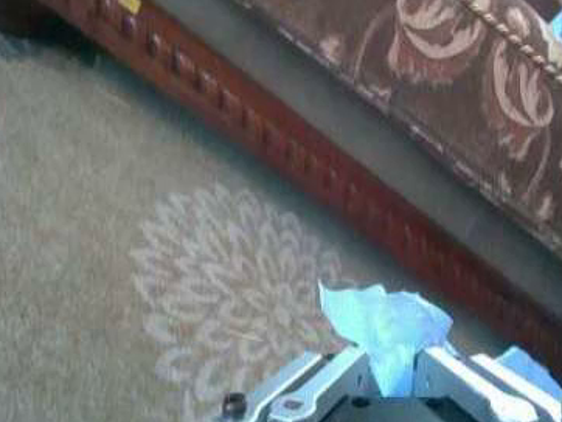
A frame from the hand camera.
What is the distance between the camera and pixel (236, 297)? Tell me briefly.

The depth of pixel (236, 297) is 75.2 centimetres.

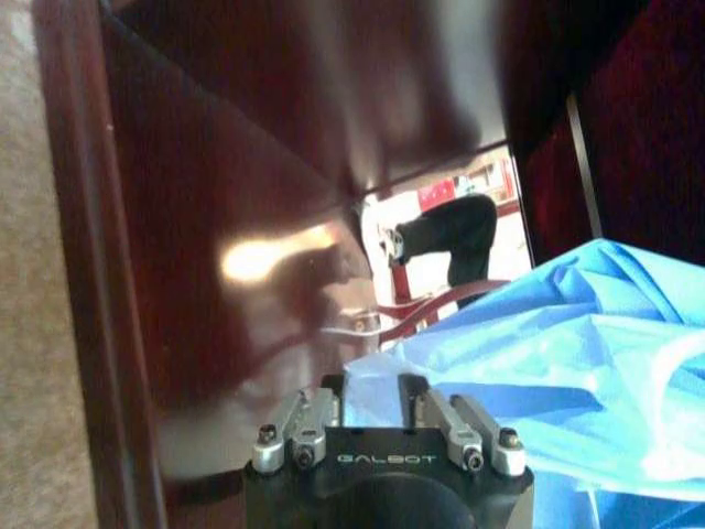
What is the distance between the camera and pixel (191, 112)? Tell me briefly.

The depth of pixel (191, 112) is 45.2 centimetres.

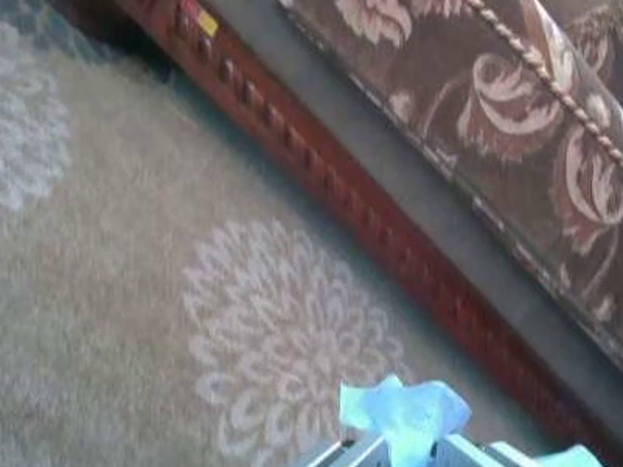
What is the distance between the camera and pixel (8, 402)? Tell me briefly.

The depth of pixel (8, 402) is 47.4 centimetres.

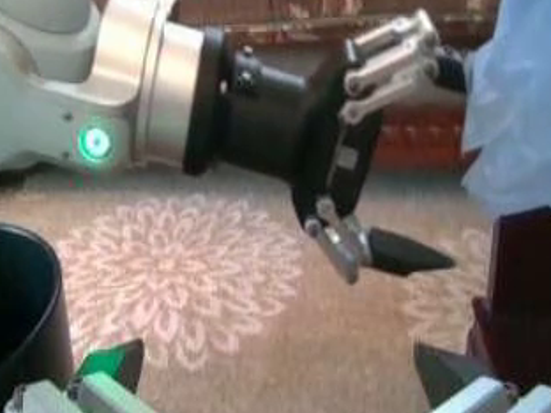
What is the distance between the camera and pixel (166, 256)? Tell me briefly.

The depth of pixel (166, 256) is 96.9 centimetres.

